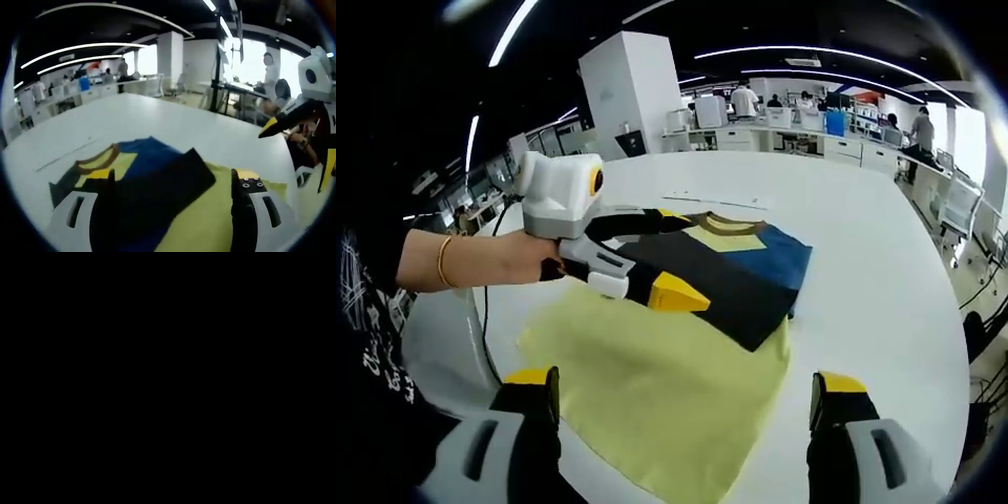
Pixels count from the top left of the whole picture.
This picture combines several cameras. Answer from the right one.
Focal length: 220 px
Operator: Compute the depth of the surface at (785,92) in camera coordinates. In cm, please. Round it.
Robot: 407 centimeters or so.
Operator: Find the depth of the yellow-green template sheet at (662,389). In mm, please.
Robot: About 205 millimeters from the camera.
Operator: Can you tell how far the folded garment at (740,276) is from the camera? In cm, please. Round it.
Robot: Roughly 30 centimeters.
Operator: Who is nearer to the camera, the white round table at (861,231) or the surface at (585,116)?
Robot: That's the white round table at (861,231).
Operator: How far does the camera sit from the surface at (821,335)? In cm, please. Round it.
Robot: That's 21 centimeters.
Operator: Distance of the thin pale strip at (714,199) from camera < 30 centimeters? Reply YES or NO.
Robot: NO
